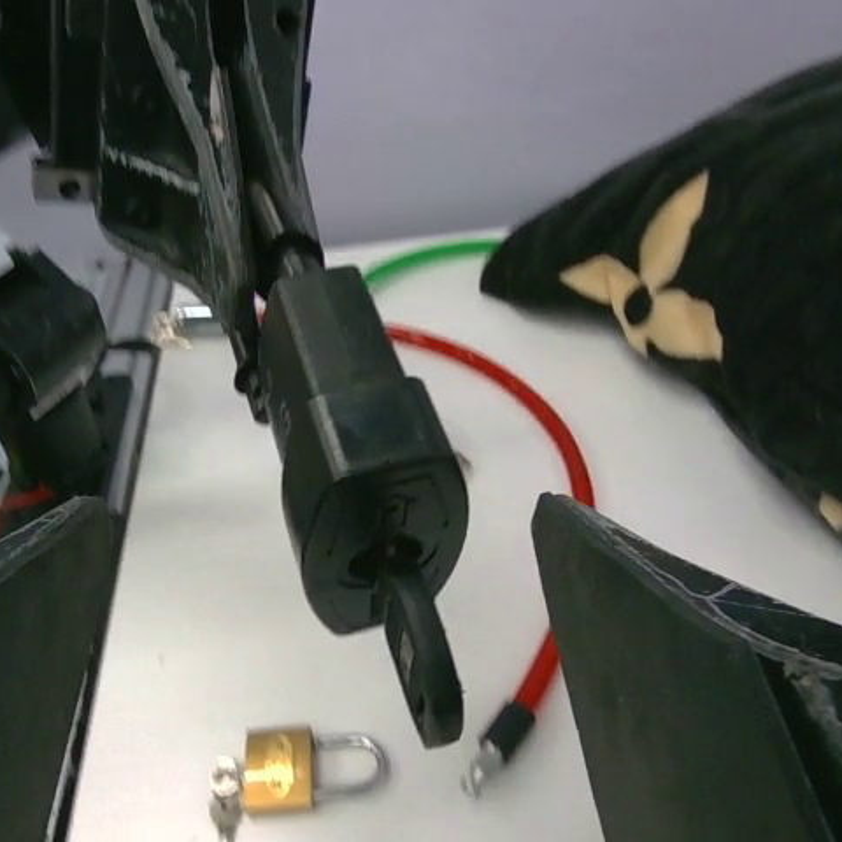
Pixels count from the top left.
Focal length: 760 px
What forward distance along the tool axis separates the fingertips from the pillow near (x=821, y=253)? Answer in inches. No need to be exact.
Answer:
10 in
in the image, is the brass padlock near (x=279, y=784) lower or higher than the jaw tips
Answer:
Lower
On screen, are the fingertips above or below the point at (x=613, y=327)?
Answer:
Below
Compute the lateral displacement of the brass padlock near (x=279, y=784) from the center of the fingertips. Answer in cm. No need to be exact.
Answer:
2 cm left
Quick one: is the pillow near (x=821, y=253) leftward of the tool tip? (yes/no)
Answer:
No
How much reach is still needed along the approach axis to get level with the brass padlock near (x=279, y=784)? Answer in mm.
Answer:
7 mm
